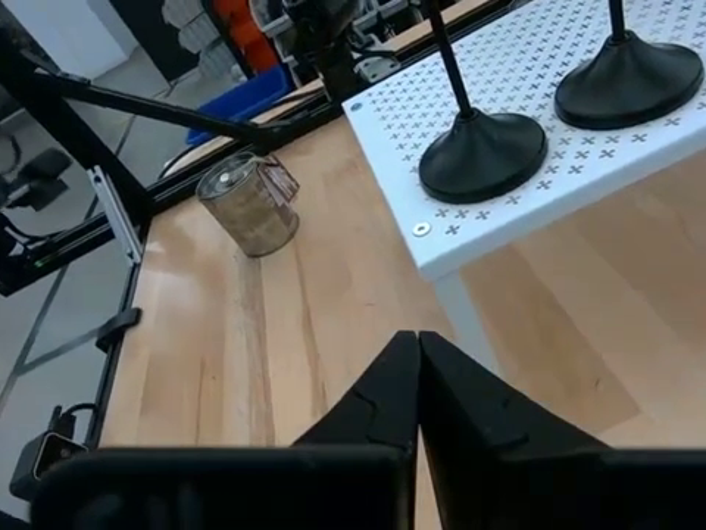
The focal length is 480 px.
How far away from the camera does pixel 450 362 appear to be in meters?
0.086

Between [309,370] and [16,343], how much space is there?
2669mm

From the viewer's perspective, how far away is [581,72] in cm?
24.9

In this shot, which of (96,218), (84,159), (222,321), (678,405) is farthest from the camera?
(96,218)

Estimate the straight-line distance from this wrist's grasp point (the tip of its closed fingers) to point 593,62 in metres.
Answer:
0.211

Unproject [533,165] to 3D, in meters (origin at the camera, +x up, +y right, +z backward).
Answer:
(0.048, 0.088, -0.229)

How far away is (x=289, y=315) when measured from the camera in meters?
0.455

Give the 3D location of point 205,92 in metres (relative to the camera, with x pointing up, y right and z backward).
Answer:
(1.246, -1.065, -3.464)

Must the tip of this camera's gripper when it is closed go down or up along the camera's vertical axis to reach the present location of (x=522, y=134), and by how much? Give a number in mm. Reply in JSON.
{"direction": "up", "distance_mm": 85}

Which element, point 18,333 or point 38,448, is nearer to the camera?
point 38,448

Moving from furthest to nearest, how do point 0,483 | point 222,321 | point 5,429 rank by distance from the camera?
point 5,429 → point 0,483 → point 222,321

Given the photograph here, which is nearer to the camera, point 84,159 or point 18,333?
point 84,159

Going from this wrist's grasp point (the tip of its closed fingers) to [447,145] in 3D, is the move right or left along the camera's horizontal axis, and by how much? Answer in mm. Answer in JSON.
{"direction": "right", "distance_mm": 36}

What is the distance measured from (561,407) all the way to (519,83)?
202 millimetres

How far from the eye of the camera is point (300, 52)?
2.170 ft

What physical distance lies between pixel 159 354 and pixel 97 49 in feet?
17.144

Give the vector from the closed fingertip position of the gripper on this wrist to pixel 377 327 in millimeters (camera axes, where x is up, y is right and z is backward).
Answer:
(-33, 7, -288)

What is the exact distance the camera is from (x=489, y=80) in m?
0.316

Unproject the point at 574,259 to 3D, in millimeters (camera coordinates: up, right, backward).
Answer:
(4, 168, -356)

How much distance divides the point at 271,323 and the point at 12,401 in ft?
7.315

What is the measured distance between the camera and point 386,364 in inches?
3.37

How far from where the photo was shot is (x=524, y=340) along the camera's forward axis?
32.8cm

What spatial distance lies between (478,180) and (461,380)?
0.172m

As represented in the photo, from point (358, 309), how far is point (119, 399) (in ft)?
0.860

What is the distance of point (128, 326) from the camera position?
1.832 feet

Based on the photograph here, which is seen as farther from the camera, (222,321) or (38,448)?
(222,321)

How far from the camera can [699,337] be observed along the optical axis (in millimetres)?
278
